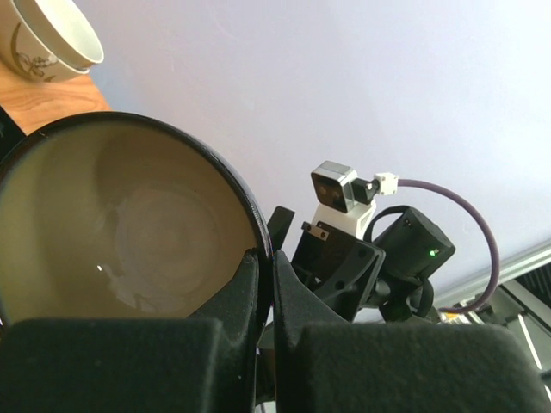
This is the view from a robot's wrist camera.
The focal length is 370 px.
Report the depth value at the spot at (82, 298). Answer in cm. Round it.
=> 18 cm
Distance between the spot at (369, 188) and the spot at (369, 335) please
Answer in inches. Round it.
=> 13 in
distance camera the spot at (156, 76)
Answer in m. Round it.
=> 0.68 m
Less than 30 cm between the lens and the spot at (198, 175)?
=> yep
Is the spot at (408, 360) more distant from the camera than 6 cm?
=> nope
